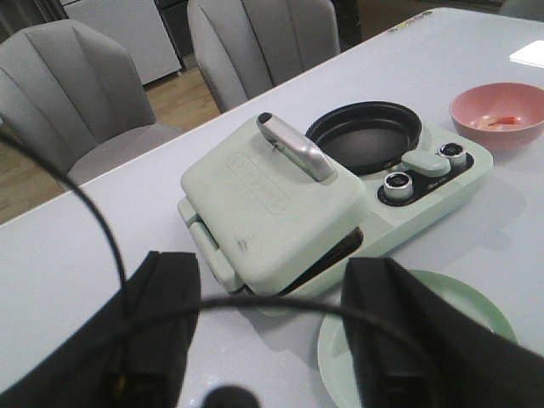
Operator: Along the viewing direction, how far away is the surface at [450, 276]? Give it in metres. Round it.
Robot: about 0.45 m
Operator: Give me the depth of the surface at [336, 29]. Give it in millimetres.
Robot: about 1349 mm
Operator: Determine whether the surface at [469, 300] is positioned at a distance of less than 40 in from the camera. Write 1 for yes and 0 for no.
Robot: 1
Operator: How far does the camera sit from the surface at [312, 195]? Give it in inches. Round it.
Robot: about 18 in
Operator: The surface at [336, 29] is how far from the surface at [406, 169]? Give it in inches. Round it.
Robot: about 37 in
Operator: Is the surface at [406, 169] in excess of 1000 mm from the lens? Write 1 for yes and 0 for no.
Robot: 0
